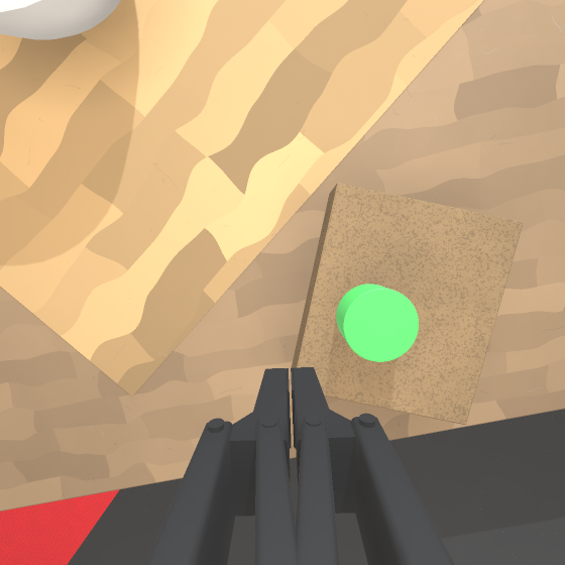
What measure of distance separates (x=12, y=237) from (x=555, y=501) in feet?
1.79

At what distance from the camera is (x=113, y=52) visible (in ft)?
0.63

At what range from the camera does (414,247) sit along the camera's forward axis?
169 mm

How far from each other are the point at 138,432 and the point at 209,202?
0.564 feet

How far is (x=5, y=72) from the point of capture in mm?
194

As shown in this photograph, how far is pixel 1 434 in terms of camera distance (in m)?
0.22

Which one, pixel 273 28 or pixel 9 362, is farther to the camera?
pixel 9 362

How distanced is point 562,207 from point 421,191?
9.4 cm

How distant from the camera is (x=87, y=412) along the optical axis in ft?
0.71

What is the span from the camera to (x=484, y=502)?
1.078 ft

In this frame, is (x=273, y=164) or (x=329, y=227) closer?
(x=329, y=227)

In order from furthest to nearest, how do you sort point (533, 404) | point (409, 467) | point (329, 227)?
point (409, 467)
point (533, 404)
point (329, 227)

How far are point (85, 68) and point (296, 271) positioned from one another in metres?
0.19

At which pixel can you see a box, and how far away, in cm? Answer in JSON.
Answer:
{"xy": [428, 270], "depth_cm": 17.0}

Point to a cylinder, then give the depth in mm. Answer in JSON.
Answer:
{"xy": [377, 322], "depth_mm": 150}

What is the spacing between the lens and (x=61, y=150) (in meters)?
0.20

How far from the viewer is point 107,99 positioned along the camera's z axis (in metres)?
0.20

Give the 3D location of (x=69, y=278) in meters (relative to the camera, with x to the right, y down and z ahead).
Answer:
(-0.147, -0.002, 0.206)

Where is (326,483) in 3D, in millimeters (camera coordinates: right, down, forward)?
(9, 42, 63)
